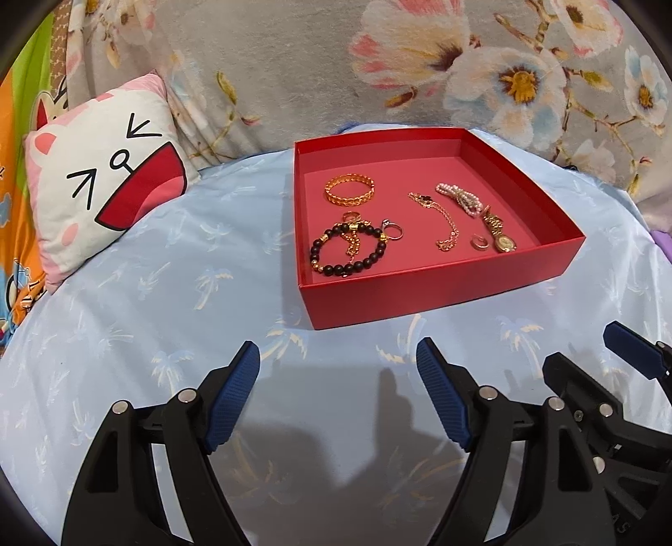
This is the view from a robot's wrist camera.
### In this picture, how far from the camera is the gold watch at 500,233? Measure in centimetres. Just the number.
21.7

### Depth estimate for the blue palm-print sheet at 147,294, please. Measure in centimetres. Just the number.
21.6

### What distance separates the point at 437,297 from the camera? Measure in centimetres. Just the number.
16.6

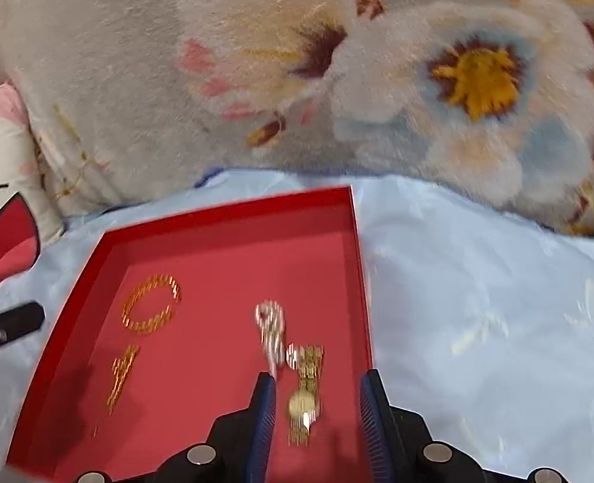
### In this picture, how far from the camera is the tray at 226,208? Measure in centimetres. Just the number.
32.1

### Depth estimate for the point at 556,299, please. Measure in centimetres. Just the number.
21.6

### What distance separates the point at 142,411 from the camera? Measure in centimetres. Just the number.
23.3

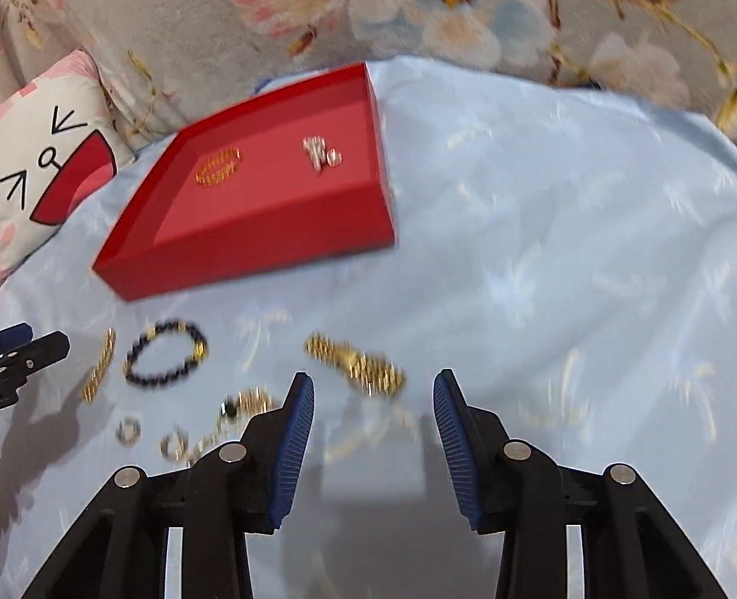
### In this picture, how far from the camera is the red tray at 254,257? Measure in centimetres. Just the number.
23.5

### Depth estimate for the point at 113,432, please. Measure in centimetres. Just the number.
18.4

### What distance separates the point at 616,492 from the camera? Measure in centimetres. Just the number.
5.8

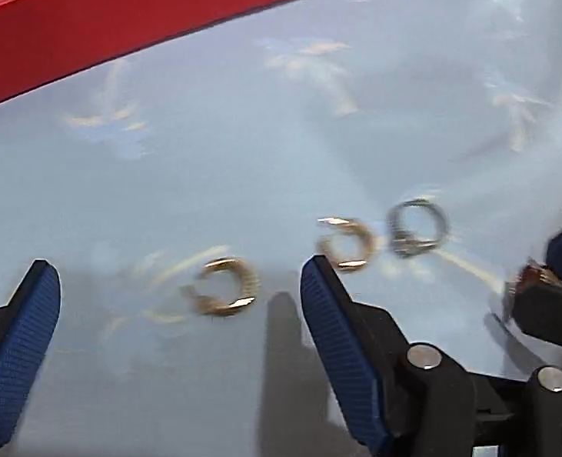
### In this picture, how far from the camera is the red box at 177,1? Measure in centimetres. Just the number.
18.4

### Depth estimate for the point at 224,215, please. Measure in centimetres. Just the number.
15.8

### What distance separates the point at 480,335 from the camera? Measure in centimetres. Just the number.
14.3

